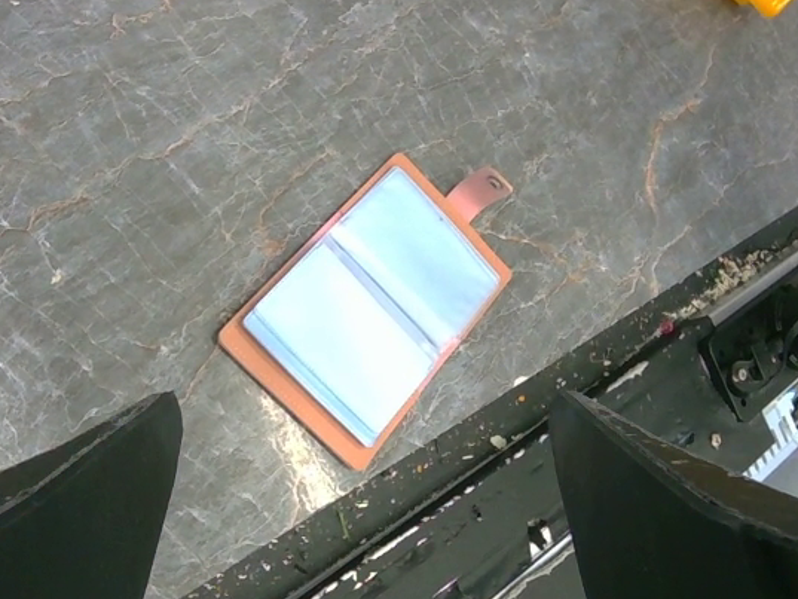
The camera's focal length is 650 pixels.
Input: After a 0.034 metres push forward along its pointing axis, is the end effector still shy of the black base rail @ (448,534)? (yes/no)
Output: Yes.
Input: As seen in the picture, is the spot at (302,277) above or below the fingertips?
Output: Above.
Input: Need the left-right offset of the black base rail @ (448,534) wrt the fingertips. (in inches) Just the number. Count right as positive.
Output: +1.8
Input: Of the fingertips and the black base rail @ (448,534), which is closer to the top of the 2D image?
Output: The fingertips.
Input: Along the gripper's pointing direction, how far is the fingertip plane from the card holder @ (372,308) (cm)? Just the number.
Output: 15.2
